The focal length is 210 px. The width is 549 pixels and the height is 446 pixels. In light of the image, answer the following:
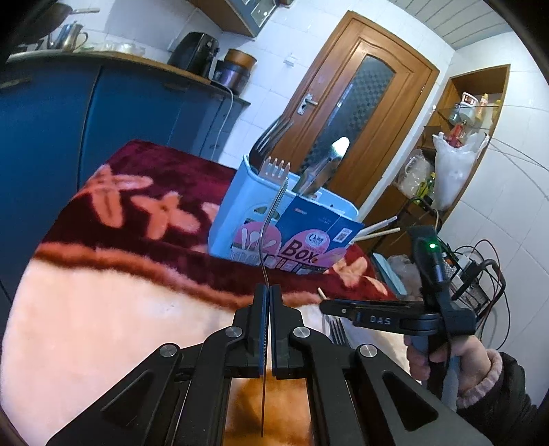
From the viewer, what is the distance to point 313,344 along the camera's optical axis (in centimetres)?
7.0

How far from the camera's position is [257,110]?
4.515ft

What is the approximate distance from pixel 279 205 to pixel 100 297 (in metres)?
0.191

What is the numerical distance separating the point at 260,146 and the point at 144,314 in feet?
0.580

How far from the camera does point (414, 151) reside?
1.101m

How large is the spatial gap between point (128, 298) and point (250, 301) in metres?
0.121

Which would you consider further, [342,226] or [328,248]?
[328,248]

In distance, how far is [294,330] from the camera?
8.0cm

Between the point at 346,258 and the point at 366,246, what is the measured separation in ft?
3.367

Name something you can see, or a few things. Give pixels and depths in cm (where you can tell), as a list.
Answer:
- pale blue utensil box (226, 220): 22.7 cm
- fork (264, 231)
- blanket (103, 326): 11.3 cm

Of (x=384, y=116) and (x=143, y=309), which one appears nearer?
(x=143, y=309)

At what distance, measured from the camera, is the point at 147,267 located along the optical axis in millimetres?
179

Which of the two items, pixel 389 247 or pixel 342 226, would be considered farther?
pixel 389 247

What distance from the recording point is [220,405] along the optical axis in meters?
0.045

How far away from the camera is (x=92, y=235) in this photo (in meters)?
0.165

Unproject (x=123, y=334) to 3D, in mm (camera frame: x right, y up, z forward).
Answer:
(-111, -76, 119)

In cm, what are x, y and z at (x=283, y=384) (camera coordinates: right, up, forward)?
(1.1, -12.9, 15.1)

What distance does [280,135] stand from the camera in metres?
0.172
